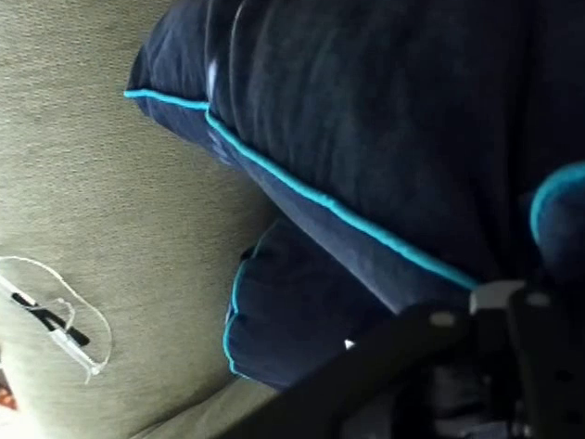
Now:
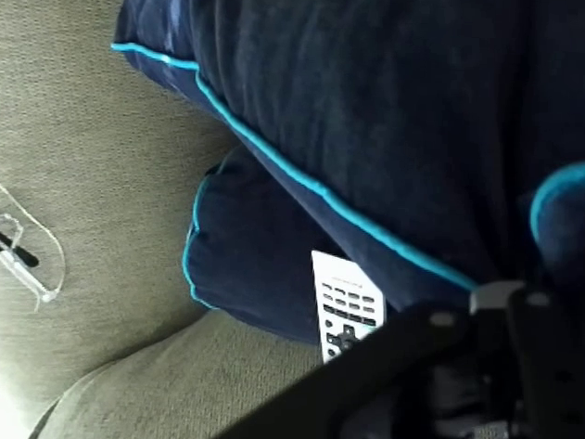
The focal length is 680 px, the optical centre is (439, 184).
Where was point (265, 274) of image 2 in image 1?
[300, 355]
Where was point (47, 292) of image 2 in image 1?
[95, 365]
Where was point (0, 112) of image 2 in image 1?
[54, 208]
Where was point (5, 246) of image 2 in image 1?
[58, 326]
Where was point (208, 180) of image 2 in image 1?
[245, 264]
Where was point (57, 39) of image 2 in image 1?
[104, 140]
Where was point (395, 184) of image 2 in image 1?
moved
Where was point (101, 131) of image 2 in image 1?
[144, 219]
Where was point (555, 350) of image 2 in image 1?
on the gripper
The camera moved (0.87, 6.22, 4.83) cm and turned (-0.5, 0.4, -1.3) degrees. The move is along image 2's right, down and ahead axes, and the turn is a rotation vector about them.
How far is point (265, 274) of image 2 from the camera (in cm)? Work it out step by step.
Same point in image 1: (300, 355)
Lens distortion: small
With the camera's turn undone = (300, 355) rotated by (0.5, -0.4, 1.3) degrees = (292, 346)
Shift in y = 346 - 274 = 72 px
Pixels from centre = 346 - 184 = 162 px
Depth = (focal length * move down - pixels from centre * move ahead) / shift = (680 * 6.22 - 162 * 4.83) / 72 = (4229.6 - 782.46) / 72 = 3447.14 / 72 = 47.9 cm
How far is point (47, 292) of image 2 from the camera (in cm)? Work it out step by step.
Same point in image 1: (95, 365)
Lens distortion: small
With the camera's turn undone = (95, 365) rotated by (0.5, -0.4, 1.3) degrees = (86, 351)
Shift in y = 351 - 292 = 59 px
Pixels from centre = 351 - 184 = 167 px
Depth = (focal length * move down - pixels from centre * move ahead) / shift = (680 * 6.22 - 167 * 4.83) / 59 = (4229.6 - 806.61) / 59 = 3422.99 / 59 = 58.0 cm
